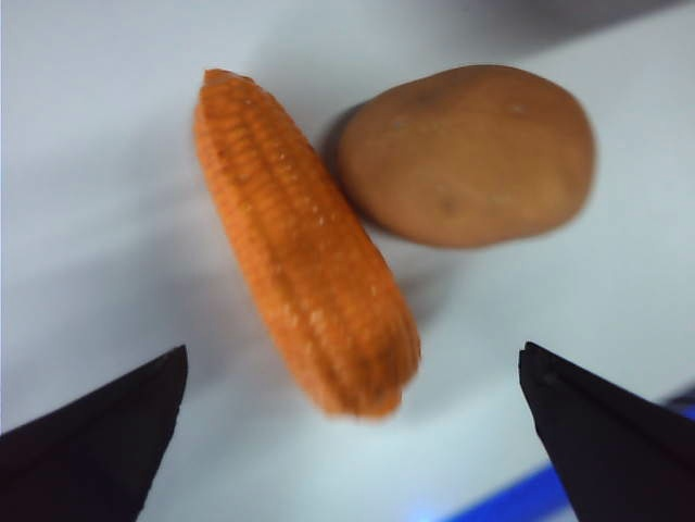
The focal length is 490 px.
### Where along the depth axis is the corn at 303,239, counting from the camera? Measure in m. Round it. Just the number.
0.15

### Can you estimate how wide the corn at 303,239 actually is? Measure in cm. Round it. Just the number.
4

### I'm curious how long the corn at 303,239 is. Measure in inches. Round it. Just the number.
5

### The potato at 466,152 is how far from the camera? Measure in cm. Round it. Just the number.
15

